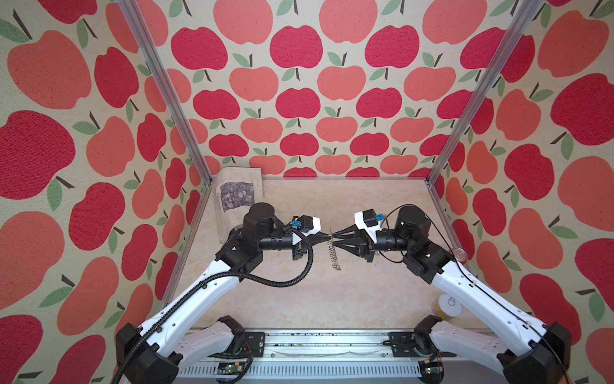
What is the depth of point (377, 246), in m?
0.586
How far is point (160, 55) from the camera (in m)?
0.835
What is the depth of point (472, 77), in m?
0.884
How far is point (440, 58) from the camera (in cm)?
84.9
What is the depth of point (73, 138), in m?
0.551
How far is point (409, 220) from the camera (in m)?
0.523
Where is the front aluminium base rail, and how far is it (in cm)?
(271, 357), 73.4 cm
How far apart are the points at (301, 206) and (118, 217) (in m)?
0.686
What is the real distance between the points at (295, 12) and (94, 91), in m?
0.629
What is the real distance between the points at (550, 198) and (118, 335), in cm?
106.3
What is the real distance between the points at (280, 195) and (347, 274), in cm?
50.3
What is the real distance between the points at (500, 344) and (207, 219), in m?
1.072
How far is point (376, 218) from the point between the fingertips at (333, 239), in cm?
14.2
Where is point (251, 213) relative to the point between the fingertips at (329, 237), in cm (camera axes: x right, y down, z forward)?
-18.4, -7.0, -10.9
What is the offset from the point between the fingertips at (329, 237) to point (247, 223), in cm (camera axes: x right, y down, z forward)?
-19.1, -4.8, -11.3
